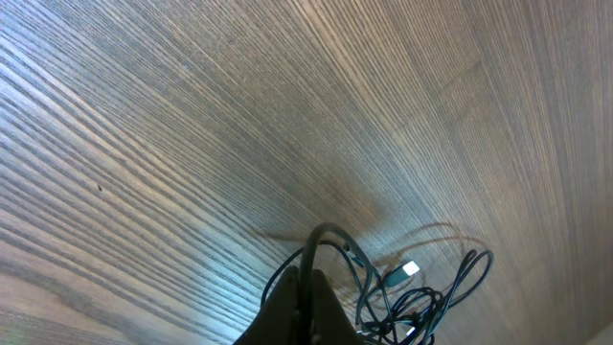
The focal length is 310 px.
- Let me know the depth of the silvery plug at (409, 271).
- 35.1 cm
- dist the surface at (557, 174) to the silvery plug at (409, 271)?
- 21.5 cm
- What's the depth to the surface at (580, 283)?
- 56.0 cm
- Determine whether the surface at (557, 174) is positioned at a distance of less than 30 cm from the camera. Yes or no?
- no
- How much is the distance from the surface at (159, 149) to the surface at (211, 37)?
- 7.5 cm
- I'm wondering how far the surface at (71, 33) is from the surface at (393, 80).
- 19.5 cm
